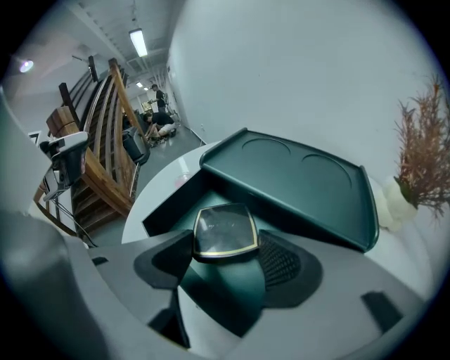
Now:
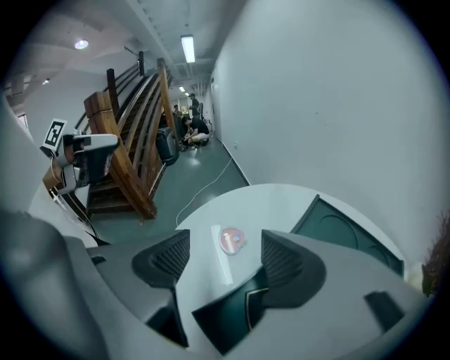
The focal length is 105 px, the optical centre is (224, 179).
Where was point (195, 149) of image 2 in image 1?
[165, 142]
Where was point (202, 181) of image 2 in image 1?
hidden
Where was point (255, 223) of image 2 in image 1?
hidden
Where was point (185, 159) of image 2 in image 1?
[157, 154]
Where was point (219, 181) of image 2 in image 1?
hidden
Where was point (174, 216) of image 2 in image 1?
hidden
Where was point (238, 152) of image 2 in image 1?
[206, 133]
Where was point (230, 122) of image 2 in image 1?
[193, 106]
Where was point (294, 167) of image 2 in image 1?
[252, 130]
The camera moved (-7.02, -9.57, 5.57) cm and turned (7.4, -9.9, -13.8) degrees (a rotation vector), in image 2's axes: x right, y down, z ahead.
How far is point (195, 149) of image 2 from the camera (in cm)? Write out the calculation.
Match in image 1: (165, 142)
Lens distortion: too large to triangulate
Estimated depth: about 261.2 cm
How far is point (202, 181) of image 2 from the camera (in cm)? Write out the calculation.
Match in image 1: hidden, so can't triangulate
Estimated depth: about 157.6 cm
